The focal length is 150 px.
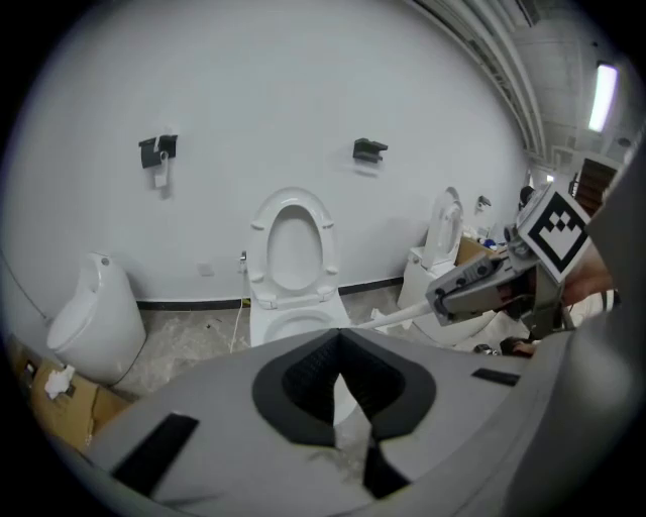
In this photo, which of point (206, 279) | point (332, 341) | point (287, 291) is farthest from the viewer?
point (206, 279)

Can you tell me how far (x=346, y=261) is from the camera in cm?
110.9

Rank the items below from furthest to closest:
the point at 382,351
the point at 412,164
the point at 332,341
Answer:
the point at 412,164 → the point at 332,341 → the point at 382,351

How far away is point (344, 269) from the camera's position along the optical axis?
1137 mm

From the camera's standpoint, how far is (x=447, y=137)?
87.6cm

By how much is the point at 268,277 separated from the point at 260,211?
237 millimetres

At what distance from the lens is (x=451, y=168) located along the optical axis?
1.024 meters

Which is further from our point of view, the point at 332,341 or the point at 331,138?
the point at 331,138

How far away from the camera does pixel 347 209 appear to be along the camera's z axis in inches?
36.29

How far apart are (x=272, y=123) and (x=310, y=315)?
91.3 cm

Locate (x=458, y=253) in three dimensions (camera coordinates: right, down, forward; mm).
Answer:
(988, -4, 1004)

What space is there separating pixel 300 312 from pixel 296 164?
718 mm

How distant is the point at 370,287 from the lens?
1.322 meters

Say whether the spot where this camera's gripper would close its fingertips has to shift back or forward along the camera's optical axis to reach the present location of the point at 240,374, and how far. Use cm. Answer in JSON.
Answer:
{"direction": "back", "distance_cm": 6.0}

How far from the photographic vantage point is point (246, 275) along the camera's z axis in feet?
2.905

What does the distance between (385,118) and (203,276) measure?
1.491 meters

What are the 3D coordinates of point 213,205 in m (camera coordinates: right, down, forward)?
(-0.627, -0.256, 0.649)

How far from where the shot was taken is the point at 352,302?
1192 mm

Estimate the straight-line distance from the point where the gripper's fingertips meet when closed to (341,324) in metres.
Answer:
0.481

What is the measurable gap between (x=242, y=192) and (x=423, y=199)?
125.4cm

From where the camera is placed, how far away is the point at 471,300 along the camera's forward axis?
0.439 feet

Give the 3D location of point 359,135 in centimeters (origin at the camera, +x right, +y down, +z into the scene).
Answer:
(14.7, -67.4, 72.6)

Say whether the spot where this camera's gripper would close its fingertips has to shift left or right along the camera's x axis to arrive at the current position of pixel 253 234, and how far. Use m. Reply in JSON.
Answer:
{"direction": "left", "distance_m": 0.285}

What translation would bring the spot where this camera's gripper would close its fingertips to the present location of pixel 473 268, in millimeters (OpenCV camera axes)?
(159, -37, 33)

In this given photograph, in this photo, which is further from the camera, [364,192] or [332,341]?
[364,192]

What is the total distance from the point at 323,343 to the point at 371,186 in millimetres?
979

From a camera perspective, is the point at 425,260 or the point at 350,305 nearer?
the point at 425,260
